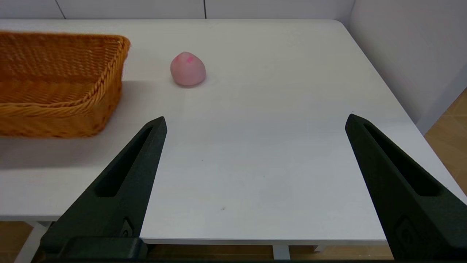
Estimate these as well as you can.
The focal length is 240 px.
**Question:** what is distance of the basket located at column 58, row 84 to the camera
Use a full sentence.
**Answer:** Seen from the camera, the basket located at column 58, row 84 lies at a depth of 43.0 cm.

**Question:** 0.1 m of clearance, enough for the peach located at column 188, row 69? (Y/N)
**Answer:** Y

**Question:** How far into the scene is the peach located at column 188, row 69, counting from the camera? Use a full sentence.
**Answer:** Seen from the camera, the peach located at column 188, row 69 lies at a depth of 41.4 cm.

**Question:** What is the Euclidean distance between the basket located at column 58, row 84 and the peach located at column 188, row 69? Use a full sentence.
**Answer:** The 3D distance between the basket located at column 58, row 84 and the peach located at column 188, row 69 comes to 24.3 cm.

